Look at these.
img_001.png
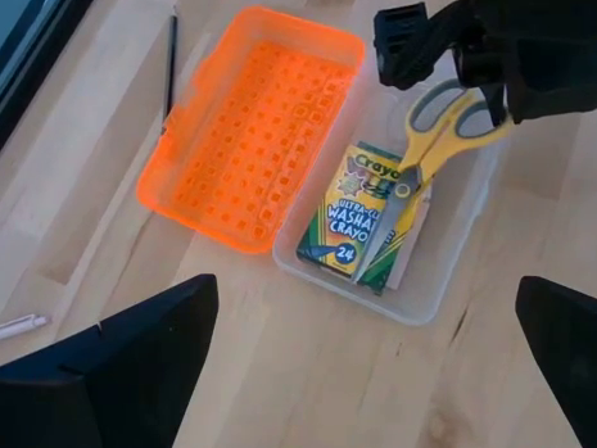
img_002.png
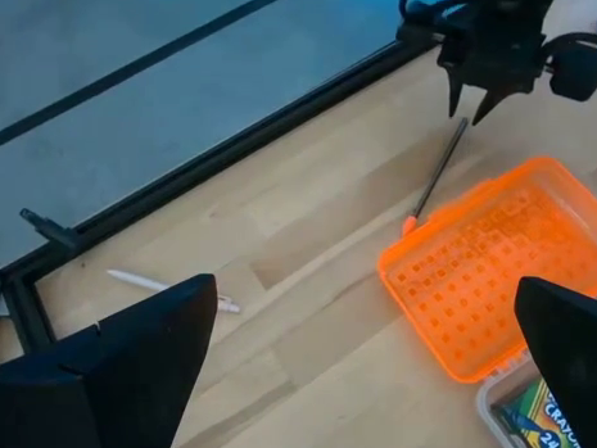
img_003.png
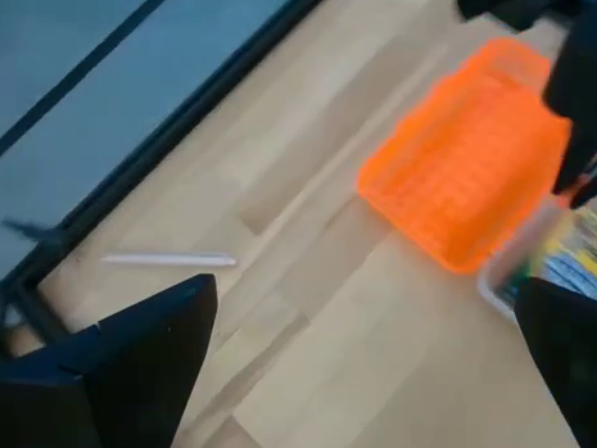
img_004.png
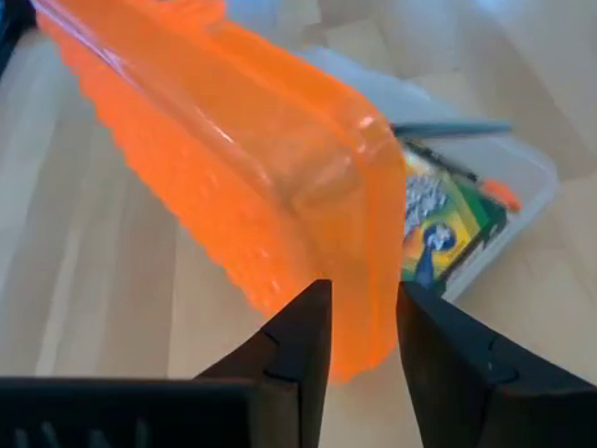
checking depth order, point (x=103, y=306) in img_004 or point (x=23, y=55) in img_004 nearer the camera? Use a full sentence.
Between point (x=103, y=306) in img_004 and point (x=23, y=55) in img_004, the one more in the foreground is point (x=103, y=306) in img_004.
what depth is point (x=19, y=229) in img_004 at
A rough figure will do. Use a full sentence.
From the look of it, point (x=19, y=229) in img_004 is 36 cm from the camera.
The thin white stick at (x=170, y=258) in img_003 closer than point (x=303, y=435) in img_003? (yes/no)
no
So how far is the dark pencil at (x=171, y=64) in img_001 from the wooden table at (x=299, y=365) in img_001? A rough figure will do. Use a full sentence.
A string stretched from the dark pencil at (x=171, y=64) in img_001 to the wooden table at (x=299, y=365) in img_001 would measure 33 cm.
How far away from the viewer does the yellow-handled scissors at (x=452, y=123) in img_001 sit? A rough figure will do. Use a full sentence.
Looking through the camera, the yellow-handled scissors at (x=452, y=123) in img_001 is about 33 cm away.
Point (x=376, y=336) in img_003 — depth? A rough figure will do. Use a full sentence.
Point (x=376, y=336) in img_003 has a depth from the camera of 36 cm.
